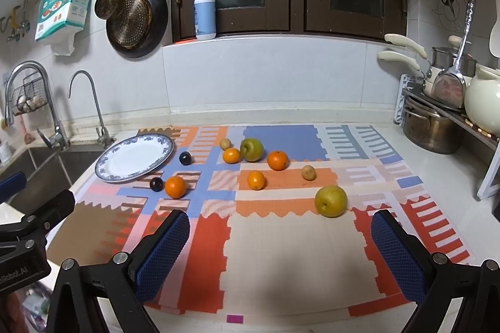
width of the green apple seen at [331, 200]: 0.048 m
